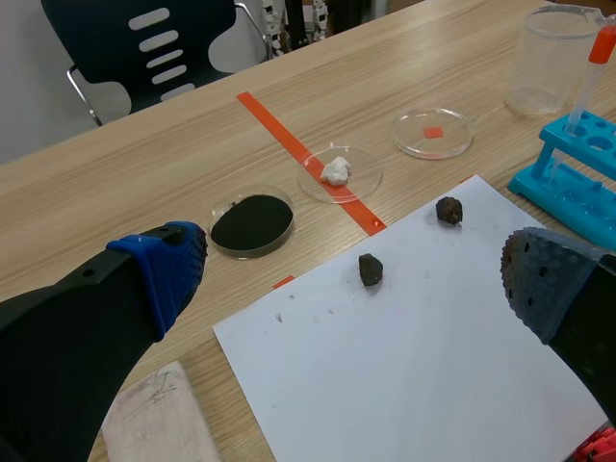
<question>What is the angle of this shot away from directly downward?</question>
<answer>40 deg</answer>
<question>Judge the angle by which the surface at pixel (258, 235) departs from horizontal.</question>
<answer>3 deg</answer>
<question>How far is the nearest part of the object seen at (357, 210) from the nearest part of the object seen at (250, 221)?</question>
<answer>3.7 cm</answer>
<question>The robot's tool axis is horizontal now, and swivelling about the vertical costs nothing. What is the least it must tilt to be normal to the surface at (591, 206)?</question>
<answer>85 deg</answer>
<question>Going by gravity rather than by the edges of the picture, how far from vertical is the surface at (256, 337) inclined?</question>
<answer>89 deg</answer>
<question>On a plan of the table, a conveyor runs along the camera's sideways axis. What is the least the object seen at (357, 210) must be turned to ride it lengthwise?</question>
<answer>59 deg</answer>
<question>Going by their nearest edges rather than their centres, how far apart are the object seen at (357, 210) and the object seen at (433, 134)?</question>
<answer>8.6 cm</answer>
